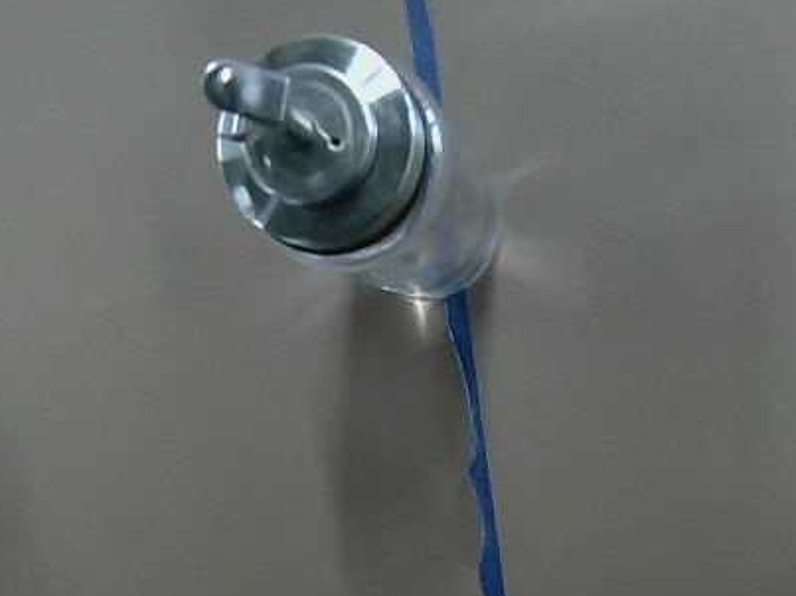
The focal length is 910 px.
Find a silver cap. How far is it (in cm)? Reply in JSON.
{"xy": [322, 129], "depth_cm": 23.8}
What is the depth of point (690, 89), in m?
0.365
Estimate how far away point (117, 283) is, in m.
0.418
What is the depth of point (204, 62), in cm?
40.2
